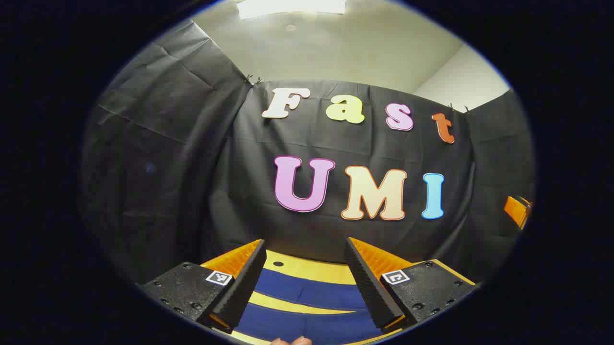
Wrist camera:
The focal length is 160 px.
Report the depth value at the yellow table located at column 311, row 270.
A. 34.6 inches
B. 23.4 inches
B
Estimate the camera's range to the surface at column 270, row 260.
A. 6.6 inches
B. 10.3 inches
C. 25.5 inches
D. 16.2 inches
C
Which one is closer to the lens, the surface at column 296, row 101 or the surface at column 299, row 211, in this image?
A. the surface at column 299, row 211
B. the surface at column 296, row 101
A
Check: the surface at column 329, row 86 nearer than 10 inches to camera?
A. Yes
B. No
B
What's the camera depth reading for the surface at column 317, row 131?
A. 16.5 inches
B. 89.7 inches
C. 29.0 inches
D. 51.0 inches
C
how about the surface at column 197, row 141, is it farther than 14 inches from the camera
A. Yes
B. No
A
